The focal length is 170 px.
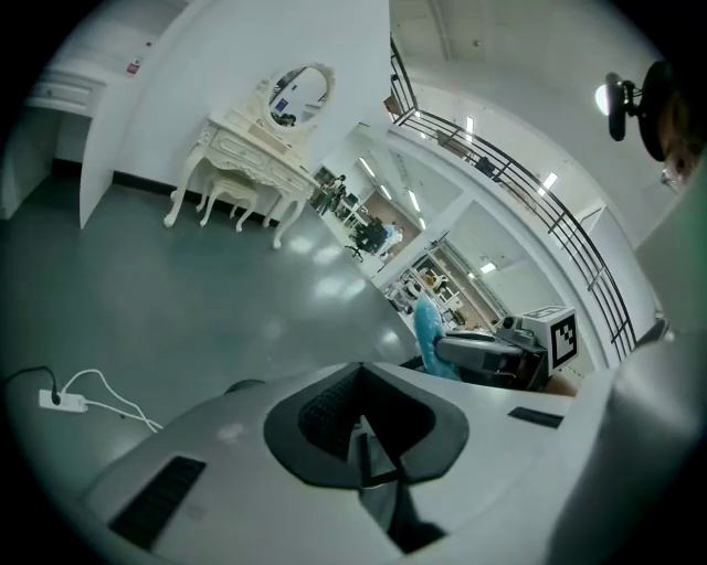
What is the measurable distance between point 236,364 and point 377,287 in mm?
2623

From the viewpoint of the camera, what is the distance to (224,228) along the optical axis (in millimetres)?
1168

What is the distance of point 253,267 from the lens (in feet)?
3.847

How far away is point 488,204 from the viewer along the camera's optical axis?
219.1 centimetres

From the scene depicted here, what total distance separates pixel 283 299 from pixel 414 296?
2279 mm

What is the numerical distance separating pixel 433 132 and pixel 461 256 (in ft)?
9.712

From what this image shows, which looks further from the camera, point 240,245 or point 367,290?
point 367,290

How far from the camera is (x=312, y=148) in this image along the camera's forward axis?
1325mm

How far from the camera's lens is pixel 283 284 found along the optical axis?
4.336 feet

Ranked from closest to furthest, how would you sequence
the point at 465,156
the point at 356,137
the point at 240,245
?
the point at 240,245 < the point at 465,156 < the point at 356,137

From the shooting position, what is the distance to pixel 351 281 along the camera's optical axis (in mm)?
2476

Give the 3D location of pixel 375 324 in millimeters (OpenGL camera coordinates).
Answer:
(223, -552, -2038)

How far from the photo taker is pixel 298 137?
3.790ft

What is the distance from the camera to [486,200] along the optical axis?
2.205 metres

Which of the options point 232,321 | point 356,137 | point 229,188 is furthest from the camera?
point 356,137

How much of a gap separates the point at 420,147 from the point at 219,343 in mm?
4118

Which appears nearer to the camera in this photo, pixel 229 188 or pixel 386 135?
pixel 229 188

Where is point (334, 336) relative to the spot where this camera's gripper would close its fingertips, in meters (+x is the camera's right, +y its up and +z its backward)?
(-0.200, -0.409, -1.239)

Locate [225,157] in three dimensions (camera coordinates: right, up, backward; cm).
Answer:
(-77.8, 73.6, -69.8)

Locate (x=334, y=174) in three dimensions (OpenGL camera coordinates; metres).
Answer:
(-0.698, 3.222, -4.535)

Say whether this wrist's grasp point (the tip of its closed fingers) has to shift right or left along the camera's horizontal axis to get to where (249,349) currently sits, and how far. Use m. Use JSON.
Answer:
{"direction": "left", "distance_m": 0.578}

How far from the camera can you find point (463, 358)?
0.148 metres

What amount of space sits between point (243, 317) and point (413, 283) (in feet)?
8.745

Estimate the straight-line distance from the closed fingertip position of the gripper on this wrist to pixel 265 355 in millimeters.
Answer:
932

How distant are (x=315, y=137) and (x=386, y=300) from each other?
2.673 m

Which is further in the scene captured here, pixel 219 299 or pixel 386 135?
pixel 386 135

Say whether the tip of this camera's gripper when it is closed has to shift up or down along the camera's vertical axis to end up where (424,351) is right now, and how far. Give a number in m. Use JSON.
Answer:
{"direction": "down", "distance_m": 0.025}
